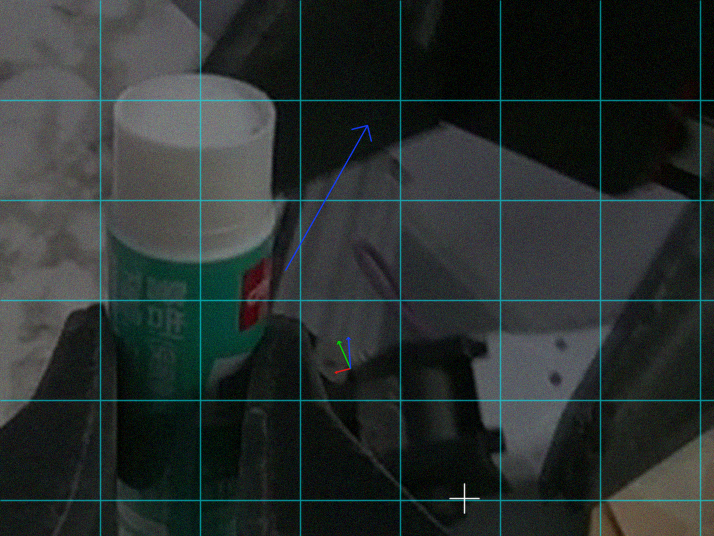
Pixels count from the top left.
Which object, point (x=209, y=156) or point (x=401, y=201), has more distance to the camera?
point (x=401, y=201)
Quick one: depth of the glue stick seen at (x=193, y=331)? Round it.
5 inches
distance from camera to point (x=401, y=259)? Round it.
32 inches
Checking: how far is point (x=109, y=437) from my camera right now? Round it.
4 inches
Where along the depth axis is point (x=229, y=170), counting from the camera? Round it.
4 inches
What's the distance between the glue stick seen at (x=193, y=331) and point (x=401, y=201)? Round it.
29 inches
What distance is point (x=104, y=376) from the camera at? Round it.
5 inches
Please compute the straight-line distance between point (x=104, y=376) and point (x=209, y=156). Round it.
1 inch
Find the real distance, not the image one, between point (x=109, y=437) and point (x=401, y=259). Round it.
28 inches
